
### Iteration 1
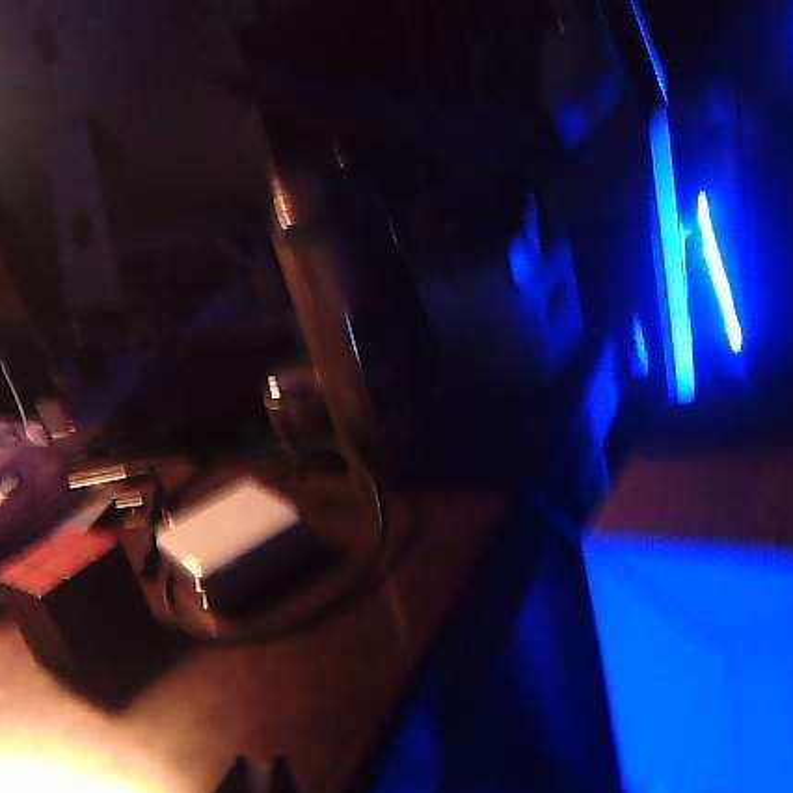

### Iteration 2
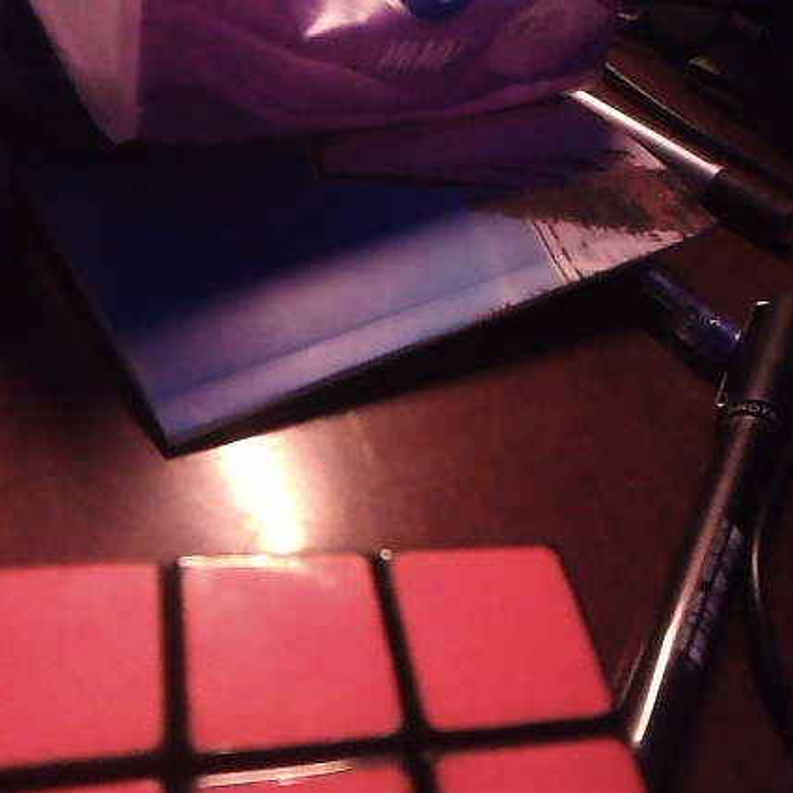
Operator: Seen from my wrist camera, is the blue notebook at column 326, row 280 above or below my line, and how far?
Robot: Seen from the wrist camera, the blue notebook at column 326, row 280 sits off the gripper axis vertically, at 0.6 inches up.
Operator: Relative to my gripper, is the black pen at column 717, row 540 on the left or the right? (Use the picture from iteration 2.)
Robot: To grasp the black pen at column 717, row 540, the jaws have to slide right.
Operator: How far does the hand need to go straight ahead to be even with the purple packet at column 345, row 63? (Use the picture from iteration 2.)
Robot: For the fingertips to be even with the purple packet at column 345, row 63, the arm must advance 5.3 inches.
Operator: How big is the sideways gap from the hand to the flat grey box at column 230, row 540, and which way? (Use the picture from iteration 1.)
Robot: Laterally, the flat grey box at column 230, row 540 lies away from the gripper tips by 2.6 inches left.
